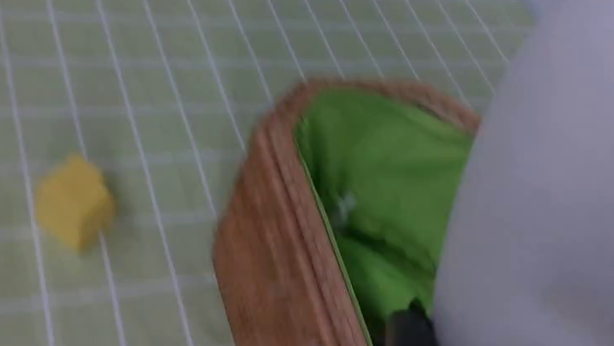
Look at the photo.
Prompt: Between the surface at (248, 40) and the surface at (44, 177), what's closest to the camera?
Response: The surface at (44, 177).

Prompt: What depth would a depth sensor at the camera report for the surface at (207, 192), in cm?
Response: ~58.6 cm.

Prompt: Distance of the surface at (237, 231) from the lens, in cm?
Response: ~47.2 cm.

